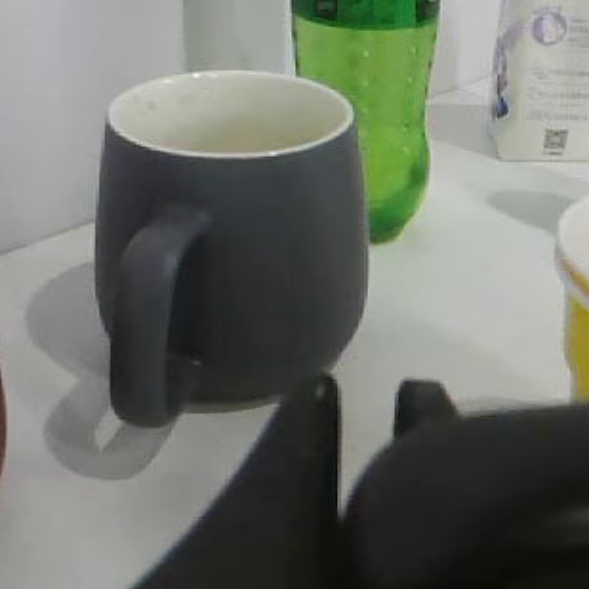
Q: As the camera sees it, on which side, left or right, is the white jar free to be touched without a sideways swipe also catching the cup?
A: right
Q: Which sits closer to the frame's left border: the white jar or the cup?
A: the cup
